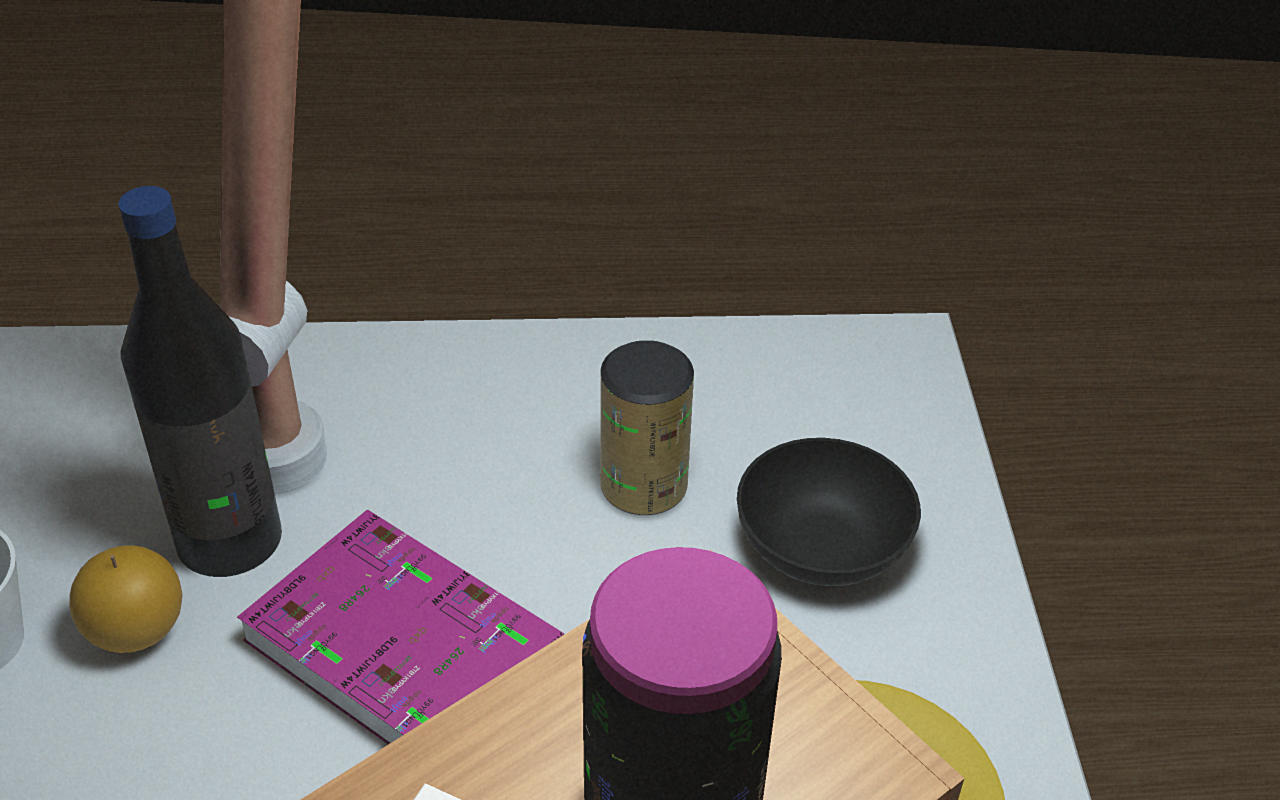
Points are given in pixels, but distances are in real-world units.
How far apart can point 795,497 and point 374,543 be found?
12.24 inches

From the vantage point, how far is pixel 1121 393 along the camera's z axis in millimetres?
2508

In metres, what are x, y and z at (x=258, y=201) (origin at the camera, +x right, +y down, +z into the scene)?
(-0.242, -0.126, 0.973)

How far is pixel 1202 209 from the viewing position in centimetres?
288.1

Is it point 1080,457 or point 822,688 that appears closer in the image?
point 822,688

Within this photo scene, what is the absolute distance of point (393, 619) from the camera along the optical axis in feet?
3.39

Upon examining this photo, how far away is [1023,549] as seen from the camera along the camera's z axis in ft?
7.41

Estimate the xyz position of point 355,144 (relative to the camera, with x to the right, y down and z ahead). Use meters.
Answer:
(-0.554, -0.498, 2.987)

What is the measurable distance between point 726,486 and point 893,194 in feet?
6.04

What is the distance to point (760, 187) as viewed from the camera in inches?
114.47

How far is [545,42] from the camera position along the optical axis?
3.28 m

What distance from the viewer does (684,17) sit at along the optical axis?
10.846ft

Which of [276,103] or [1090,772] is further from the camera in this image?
[1090,772]

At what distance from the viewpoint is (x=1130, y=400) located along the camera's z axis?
249.6 centimetres

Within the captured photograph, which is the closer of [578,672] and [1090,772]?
[578,672]

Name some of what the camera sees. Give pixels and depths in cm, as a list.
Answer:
- jar (679, 680): 54.5 cm
- book (390, 628): 102.8 cm

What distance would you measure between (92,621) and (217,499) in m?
0.11

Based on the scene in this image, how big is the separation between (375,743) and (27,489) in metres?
0.36
